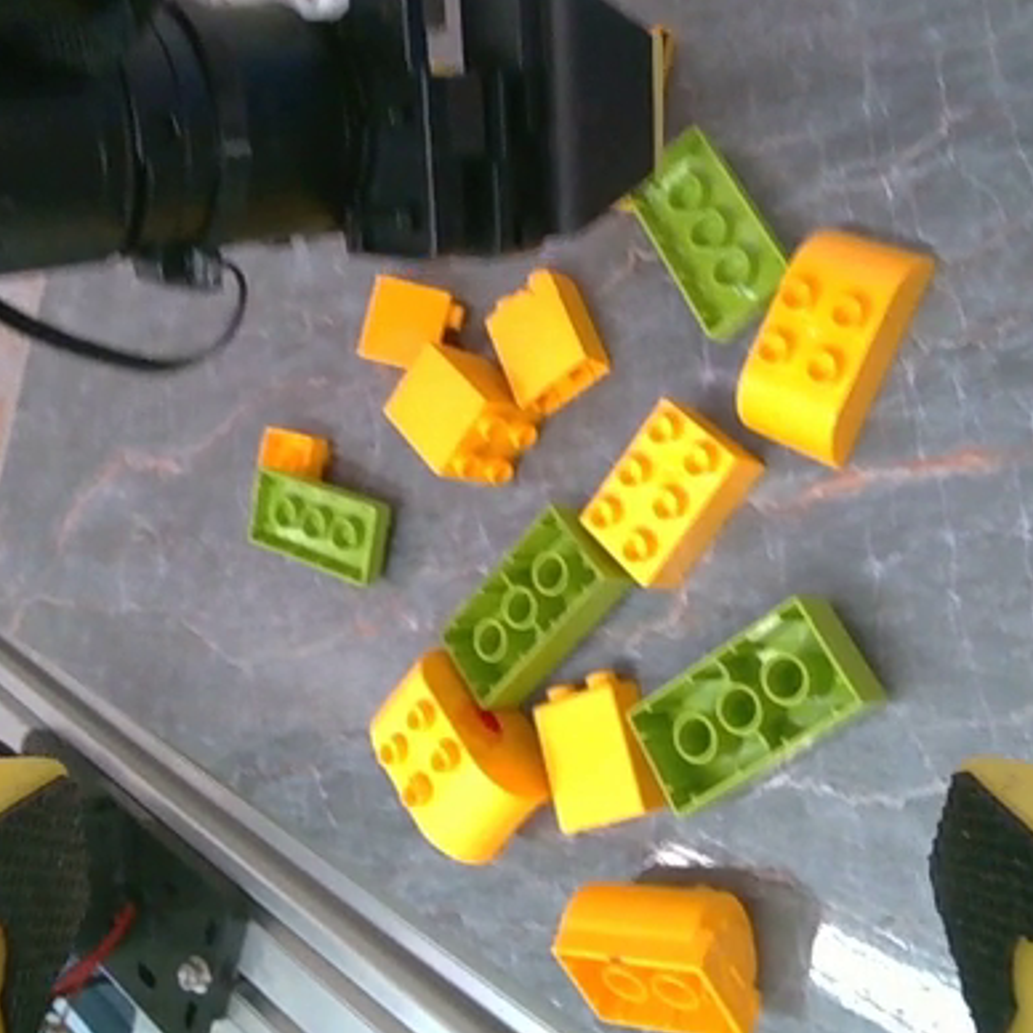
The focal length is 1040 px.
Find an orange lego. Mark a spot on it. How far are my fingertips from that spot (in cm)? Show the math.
Where the fingertips would meet: at (507, 806), depth ≈ 9.3 cm
Orange lego: at (850, 291), depth ≈ 28.2 cm
Ahead = object depth - fingertip depth = 28.2 - 9.3 = 18.9 cm
Right of the fingertips ≈ 9.4 cm
Down from the fingertips ≈ -6.9 cm
Total distance = √(ahead² + right² + down²) = √(18.9² + 9.4² + (-6.9)²) = 22.2 cm
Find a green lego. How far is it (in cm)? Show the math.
Position in the image: (725, 262)
Edge pixels: (666, 261), (754, 205)
Size in pixels = √((754 - 666)² + (261 - 205)²) = 104 px
True size ≈ 3.4 cm
Distance from the camera = focal length × true size / size in pixels = 1040 × 3.4 / 104 = 34.0 cm
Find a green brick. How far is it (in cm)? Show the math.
Position in the image: (792, 677)
Edge pixels: (651, 764), (851, 640)
Size in pixels = √((851 - 651)² + (764 - 640)²) = 235 px
True size ≈ 6.6 cm
Distance from the camera = focal length × true size / size in pixels = 1040 × 6.6 / 235 = 29.2 cm
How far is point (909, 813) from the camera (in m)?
0.267
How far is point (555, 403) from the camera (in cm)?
36.1
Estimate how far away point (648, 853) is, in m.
0.313
